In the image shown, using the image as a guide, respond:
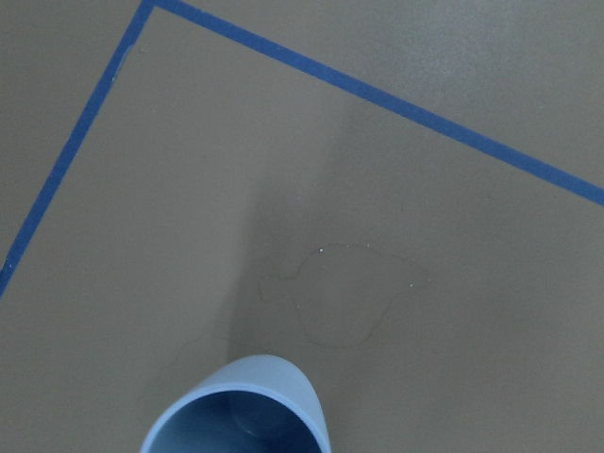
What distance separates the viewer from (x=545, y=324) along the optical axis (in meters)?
0.272

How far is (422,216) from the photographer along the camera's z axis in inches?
10.98

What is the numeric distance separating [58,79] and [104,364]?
0.636ft

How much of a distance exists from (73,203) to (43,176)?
2.8 centimetres

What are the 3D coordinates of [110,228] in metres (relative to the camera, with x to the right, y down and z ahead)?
(-0.126, 0.003, 0.288)

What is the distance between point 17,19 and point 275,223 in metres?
0.229

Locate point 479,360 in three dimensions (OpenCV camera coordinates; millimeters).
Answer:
(111, 85, 272)

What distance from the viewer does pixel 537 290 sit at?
0.273 meters

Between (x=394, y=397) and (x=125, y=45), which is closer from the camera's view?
(x=394, y=397)

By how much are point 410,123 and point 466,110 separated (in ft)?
0.122

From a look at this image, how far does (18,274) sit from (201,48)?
7.63 inches

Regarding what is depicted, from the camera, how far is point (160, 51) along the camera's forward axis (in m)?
0.293

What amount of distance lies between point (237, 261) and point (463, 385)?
6.40 inches

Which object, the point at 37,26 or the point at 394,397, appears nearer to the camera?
the point at 394,397

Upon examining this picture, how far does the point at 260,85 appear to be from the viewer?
0.289m

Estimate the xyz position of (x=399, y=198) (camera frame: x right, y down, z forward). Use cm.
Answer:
(6.3, -1.7, 28.0)

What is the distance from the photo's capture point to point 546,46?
28.1 cm

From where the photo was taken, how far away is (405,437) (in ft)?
0.892

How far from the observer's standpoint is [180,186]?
0.287 metres

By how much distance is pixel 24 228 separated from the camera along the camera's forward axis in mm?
290
